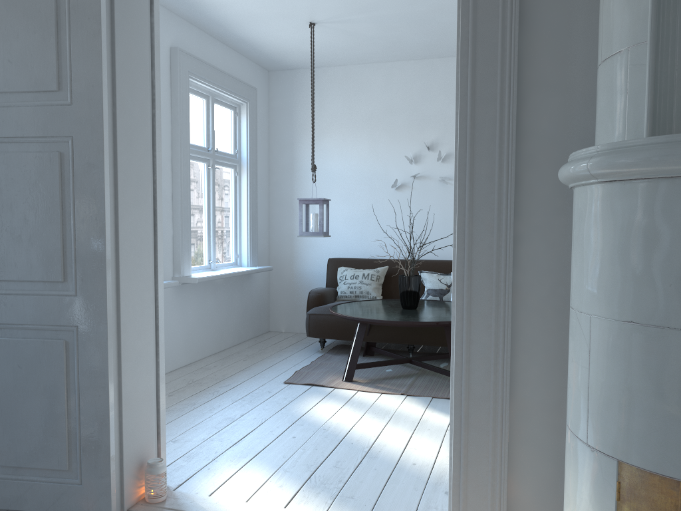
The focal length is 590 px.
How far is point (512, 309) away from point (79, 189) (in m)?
1.62

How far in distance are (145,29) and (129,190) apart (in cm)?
68

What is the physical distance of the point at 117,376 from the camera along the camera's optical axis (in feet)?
7.63

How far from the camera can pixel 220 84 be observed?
5193 millimetres

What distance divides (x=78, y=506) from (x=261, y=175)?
435 centimetres

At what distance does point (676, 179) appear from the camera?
3.96ft

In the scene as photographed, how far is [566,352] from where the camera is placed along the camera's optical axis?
1845 mm

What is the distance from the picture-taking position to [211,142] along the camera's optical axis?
5.27m

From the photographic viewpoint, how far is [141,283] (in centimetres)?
243

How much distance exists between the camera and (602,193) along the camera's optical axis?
53.8 inches

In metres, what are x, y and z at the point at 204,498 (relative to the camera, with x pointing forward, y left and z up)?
(2.48, 0.57, -0.98)

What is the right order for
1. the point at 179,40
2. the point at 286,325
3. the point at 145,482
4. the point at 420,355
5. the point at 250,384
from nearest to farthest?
the point at 145,482 → the point at 250,384 → the point at 179,40 → the point at 420,355 → the point at 286,325

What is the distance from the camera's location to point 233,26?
4.92 m

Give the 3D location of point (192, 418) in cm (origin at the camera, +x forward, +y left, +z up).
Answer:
(355, 89, -91)

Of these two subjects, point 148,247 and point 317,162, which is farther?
point 317,162

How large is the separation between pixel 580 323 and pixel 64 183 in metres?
1.87

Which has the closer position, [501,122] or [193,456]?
[501,122]

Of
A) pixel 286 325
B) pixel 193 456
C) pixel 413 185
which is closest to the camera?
pixel 193 456

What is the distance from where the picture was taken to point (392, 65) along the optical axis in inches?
233

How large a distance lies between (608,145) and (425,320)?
290cm

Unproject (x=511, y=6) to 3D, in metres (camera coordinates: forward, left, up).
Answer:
(1.78, -0.52, 0.78)

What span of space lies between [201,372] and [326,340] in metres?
1.66

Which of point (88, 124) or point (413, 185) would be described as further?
point (413, 185)
